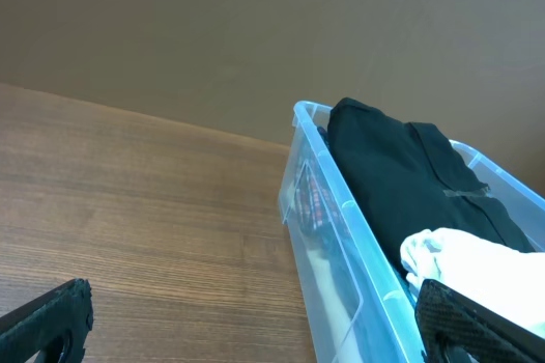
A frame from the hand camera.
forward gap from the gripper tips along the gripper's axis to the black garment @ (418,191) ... 0.221 meters
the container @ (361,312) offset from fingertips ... Right by 0.065 meters, then down by 0.095 meters, then forward by 0.079 meters
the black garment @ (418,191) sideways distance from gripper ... Right by 0.160 meters
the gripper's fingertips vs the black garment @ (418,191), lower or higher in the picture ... Lower
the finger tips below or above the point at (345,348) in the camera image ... Above
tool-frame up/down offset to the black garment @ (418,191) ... Down by 0.086 meters
